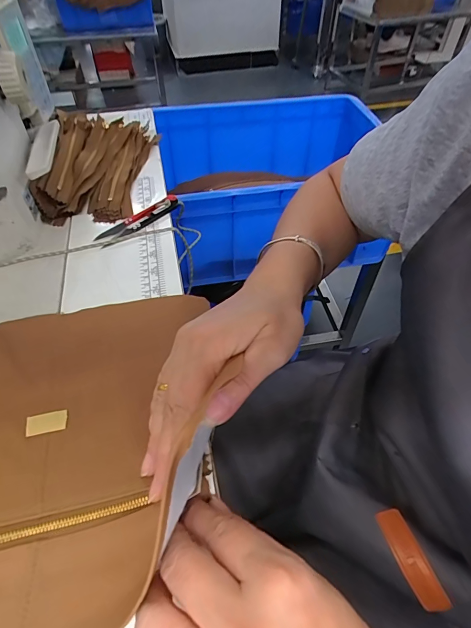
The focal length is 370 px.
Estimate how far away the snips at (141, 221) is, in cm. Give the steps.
Edges: (95, 242), (176, 197)
Actual size ≈ 10.4 cm
Size in pixels = sqrt((176 - 95)^2 + (242 - 197)^2) = 93 px
Distance from the camera = focal length * actual size / size in pixels = 370 * 10.4 / 93 = 41.4 cm
